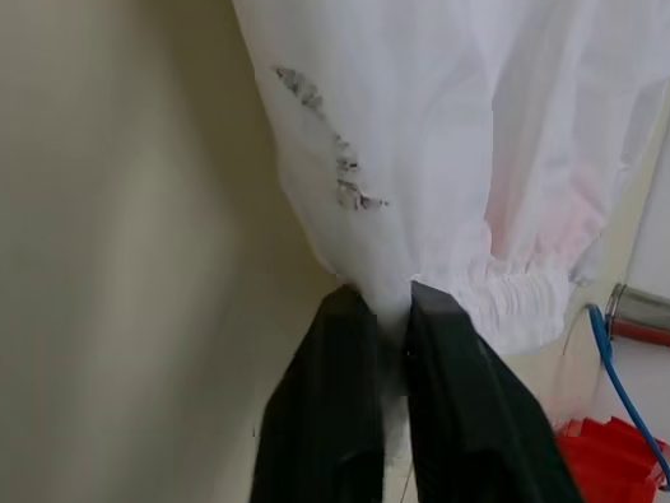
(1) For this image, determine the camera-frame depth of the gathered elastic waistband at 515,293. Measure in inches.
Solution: 5.4 inches from the camera.
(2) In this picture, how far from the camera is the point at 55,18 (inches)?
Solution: The point at 55,18 sits about 2.4 inches away.
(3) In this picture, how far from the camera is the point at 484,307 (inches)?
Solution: I'd estimate 5.2 inches.
